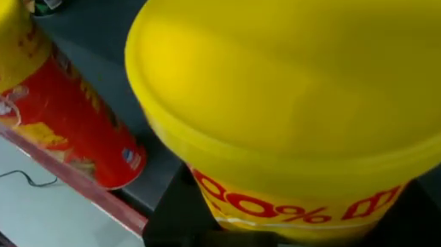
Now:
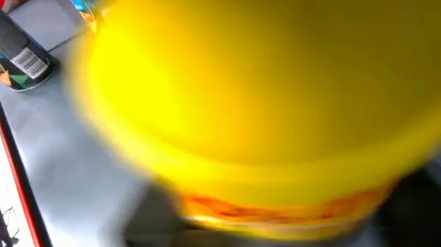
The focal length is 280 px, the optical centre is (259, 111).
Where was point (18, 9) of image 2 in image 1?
out of view
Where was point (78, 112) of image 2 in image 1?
hidden
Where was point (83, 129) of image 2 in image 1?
hidden
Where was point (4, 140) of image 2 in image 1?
out of view
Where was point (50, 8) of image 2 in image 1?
out of view
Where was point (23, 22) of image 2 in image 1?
out of view
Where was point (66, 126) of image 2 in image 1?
hidden
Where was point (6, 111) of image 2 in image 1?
out of view
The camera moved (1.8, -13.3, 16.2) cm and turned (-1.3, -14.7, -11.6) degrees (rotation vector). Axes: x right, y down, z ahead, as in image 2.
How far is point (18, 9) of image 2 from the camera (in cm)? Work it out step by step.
Match in image 1: out of view, so can't triangulate
Depth: about 49.2 cm
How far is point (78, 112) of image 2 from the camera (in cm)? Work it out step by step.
Match in image 1: hidden, so can't triangulate
Depth: about 32.8 cm
